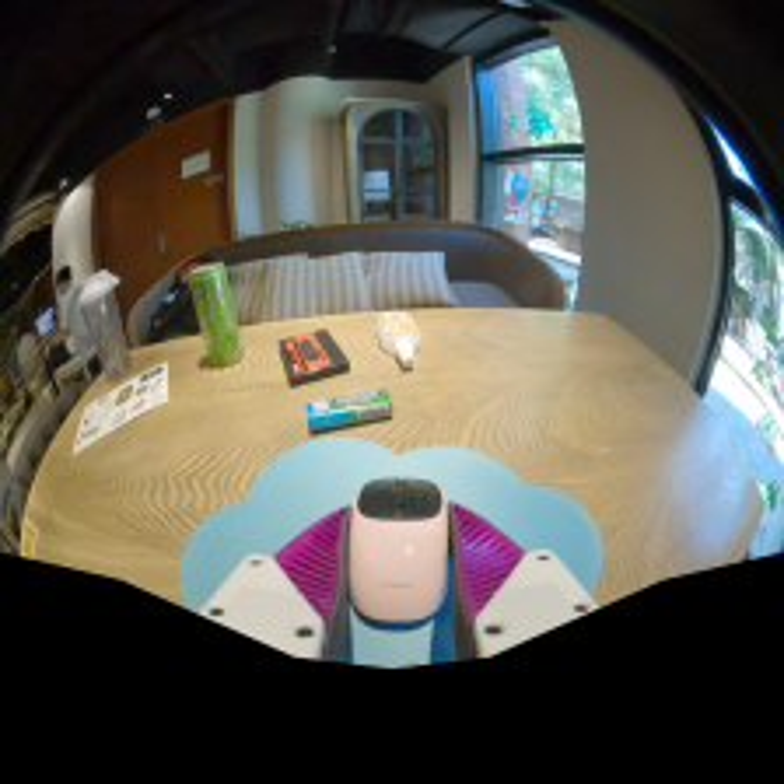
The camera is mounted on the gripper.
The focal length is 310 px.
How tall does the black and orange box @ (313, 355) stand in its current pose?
1.7cm.

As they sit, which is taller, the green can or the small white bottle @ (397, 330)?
The green can.

